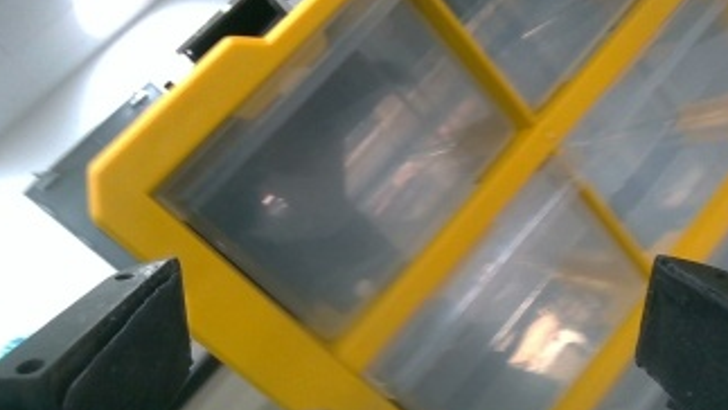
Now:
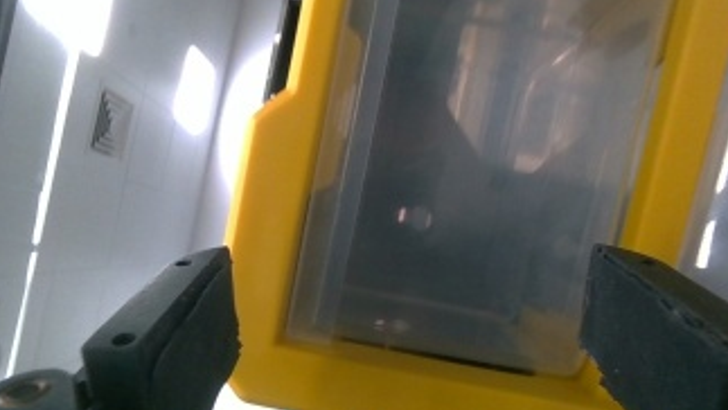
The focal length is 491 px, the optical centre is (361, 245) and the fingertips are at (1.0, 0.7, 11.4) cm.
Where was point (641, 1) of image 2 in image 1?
[490, 143]
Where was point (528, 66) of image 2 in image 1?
[413, 150]
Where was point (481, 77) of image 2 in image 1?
[384, 144]
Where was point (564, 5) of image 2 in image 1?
[454, 123]
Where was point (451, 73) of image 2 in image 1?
[356, 126]
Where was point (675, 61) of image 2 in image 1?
[481, 189]
